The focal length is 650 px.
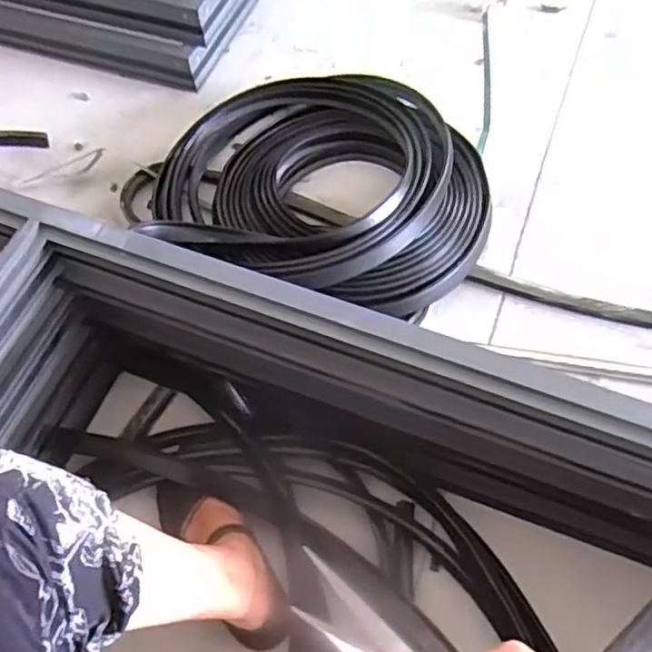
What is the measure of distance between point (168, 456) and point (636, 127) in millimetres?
948

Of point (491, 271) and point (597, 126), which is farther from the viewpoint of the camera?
point (597, 126)

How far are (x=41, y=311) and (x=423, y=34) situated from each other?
917 millimetres

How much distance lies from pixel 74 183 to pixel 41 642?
2.848 feet

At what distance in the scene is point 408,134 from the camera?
3.360 ft

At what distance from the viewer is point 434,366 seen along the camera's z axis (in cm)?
66.7

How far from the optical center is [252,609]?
67.9 cm

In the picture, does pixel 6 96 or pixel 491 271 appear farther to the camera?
pixel 6 96

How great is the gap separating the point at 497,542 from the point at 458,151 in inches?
23.50

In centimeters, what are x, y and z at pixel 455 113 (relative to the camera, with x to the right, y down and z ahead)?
(22.9, -37.6, 115.7)

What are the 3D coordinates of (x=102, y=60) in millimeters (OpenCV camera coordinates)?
(-438, -520, 1277)

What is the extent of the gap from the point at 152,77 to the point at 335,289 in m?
0.655

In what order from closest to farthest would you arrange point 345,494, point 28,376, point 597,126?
1. point 28,376
2. point 345,494
3. point 597,126

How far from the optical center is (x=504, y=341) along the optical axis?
957 millimetres

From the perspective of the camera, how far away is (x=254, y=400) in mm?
809

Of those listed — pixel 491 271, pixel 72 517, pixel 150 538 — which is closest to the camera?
pixel 72 517

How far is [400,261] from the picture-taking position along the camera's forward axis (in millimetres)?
930

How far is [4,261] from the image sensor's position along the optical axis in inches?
26.40

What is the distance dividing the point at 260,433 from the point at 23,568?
417mm

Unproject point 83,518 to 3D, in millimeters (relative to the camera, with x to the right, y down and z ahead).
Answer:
(-182, 144, 490)

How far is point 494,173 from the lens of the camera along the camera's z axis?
3.596ft

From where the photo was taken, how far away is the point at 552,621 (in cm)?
78.4

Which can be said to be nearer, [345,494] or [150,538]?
[150,538]
